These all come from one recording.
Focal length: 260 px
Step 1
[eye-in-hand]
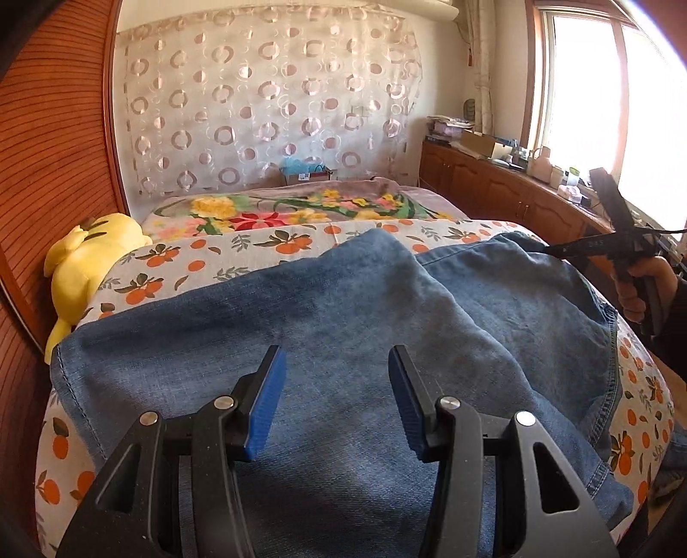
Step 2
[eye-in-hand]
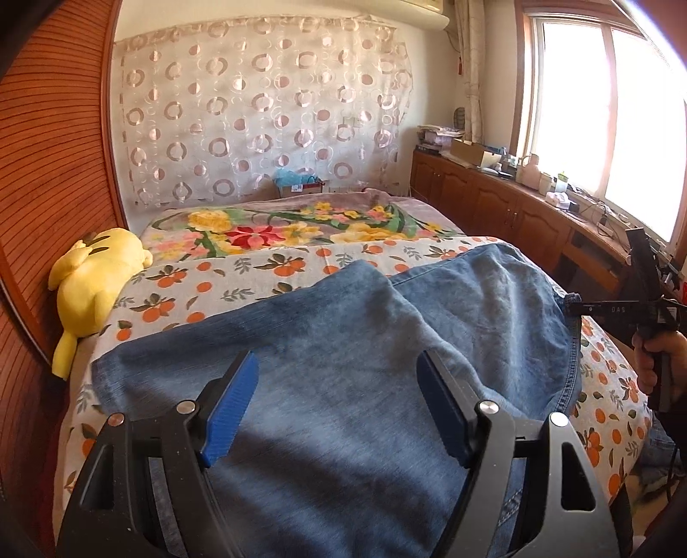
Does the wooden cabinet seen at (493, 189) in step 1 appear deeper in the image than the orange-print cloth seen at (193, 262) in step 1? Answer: Yes
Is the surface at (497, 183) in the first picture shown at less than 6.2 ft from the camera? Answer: Yes
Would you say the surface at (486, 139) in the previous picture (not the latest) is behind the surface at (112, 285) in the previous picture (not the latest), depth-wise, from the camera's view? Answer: Yes
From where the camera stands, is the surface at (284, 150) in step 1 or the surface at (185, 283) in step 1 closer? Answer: The surface at (185, 283) in step 1
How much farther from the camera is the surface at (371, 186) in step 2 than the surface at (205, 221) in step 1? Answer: 3.9 ft
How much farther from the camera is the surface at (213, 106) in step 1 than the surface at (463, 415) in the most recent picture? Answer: 4.2 ft
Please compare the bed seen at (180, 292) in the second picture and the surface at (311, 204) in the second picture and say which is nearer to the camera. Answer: The bed seen at (180, 292) in the second picture
